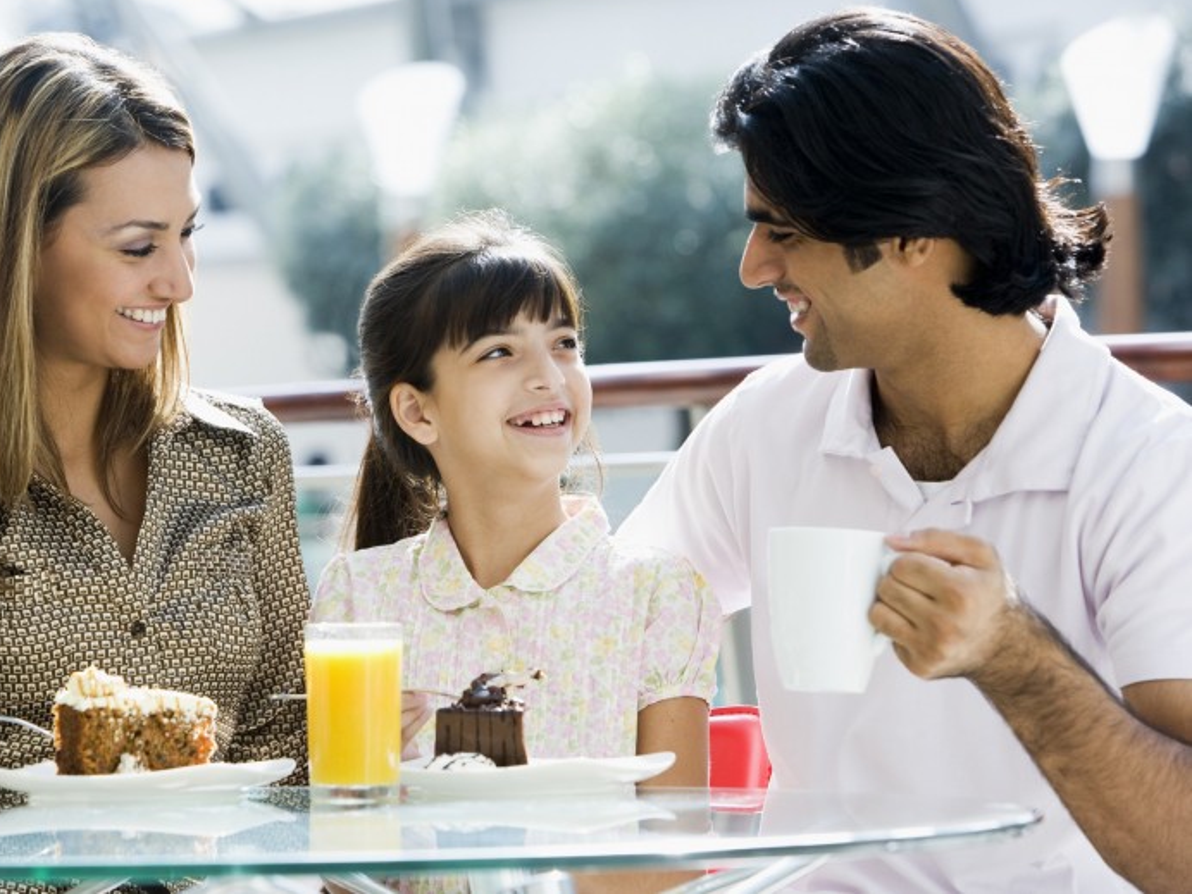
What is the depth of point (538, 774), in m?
2.436
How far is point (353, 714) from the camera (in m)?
2.415
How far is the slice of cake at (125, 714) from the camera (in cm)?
254.4
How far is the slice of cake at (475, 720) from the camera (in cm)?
250.5
